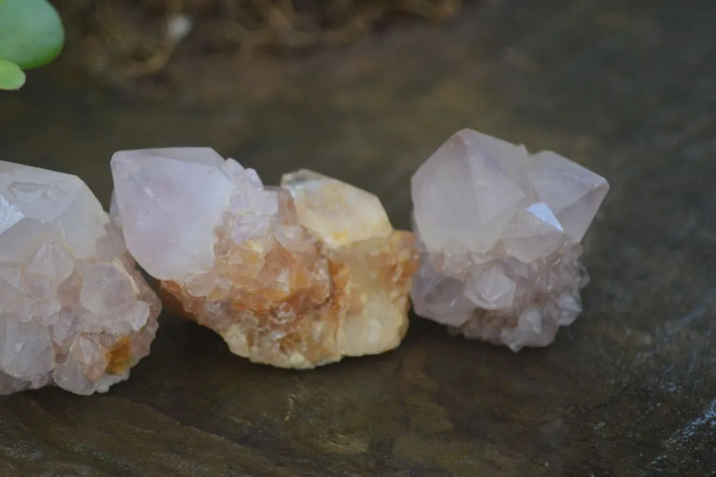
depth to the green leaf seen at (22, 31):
10 in
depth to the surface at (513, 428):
9 in
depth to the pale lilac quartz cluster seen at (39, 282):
9 in
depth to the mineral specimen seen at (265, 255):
10 in
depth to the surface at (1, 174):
9 in
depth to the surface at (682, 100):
13 in
